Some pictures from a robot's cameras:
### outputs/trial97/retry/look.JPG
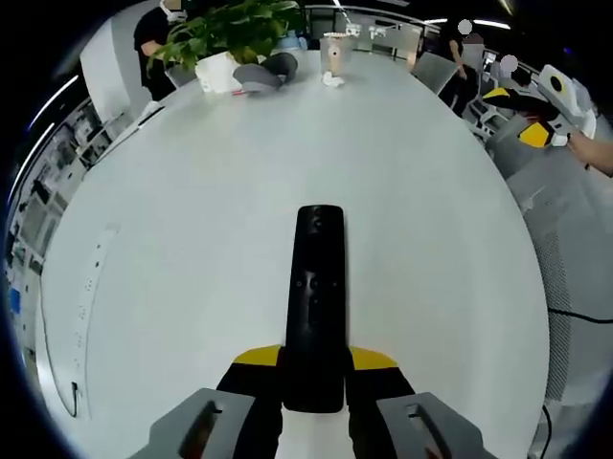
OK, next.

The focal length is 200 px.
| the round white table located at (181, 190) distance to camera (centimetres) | 19 |
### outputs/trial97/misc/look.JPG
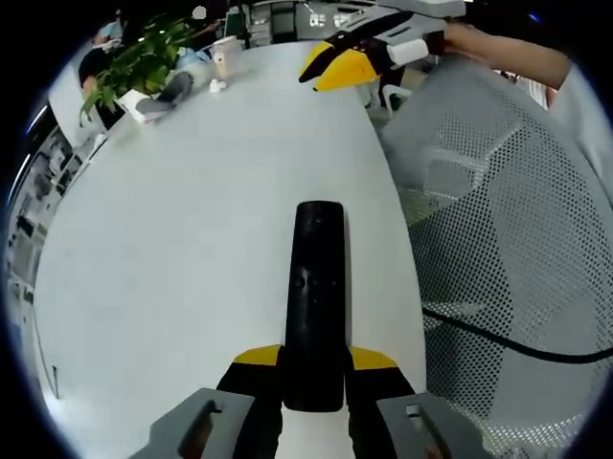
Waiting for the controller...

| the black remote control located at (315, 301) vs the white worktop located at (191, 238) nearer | black remote control |
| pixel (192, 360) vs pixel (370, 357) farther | pixel (192, 360) |
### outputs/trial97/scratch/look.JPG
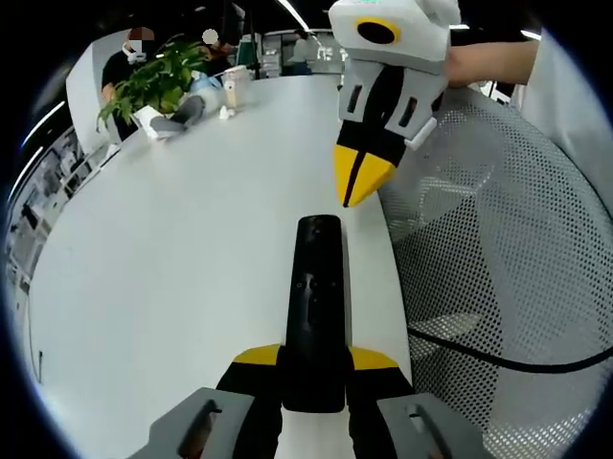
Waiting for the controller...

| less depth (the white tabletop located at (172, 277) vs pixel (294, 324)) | pixel (294, 324) |
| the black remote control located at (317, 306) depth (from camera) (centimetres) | 11 |
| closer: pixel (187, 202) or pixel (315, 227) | pixel (315, 227) |
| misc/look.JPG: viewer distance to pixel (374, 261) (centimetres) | 15 |
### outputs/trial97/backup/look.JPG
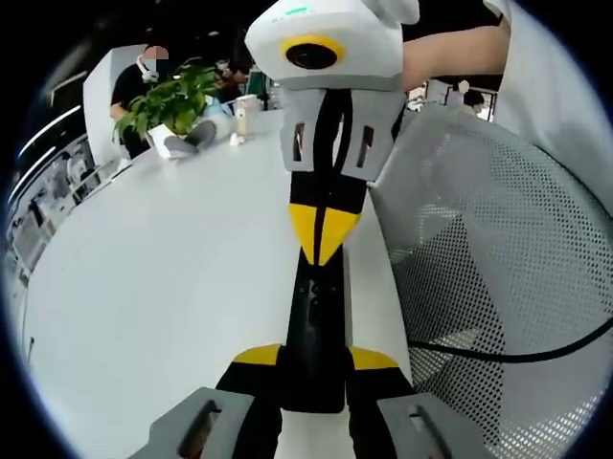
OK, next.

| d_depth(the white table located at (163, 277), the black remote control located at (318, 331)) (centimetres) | 4 |
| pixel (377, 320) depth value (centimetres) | 14 |
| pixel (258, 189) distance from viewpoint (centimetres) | 27 |
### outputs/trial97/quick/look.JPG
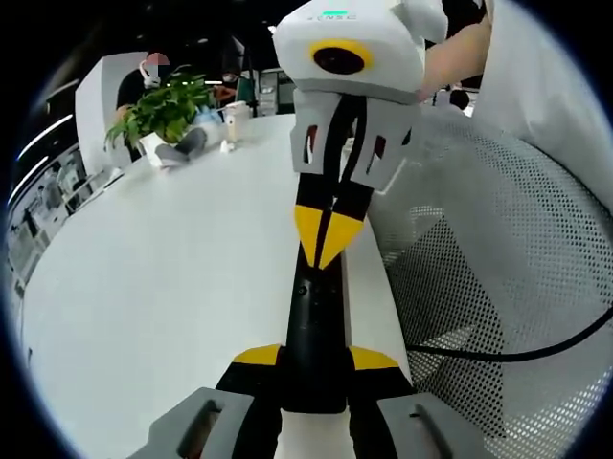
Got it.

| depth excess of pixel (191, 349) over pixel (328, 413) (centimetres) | 3 |
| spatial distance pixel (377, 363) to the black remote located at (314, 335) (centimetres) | 4 |
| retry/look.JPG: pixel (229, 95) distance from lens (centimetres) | 36 |
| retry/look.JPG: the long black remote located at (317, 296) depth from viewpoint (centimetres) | 11 |
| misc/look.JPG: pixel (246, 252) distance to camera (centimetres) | 15 |
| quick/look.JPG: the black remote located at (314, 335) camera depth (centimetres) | 11 |
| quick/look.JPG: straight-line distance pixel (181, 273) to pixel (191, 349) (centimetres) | 8 |
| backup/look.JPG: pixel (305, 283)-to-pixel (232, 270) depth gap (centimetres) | 3 |
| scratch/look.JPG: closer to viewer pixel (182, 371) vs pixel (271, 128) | pixel (182, 371) |
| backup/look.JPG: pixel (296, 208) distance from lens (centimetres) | 13 |
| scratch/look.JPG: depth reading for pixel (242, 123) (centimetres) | 36 |
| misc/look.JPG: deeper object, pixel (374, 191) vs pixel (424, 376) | pixel (374, 191) |
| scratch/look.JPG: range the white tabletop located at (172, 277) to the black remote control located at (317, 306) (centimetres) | 14 |
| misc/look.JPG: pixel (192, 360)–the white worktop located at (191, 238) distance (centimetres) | 10 |
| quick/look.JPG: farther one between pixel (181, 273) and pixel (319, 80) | pixel (181, 273) |
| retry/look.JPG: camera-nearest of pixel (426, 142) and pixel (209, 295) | pixel (209, 295) |
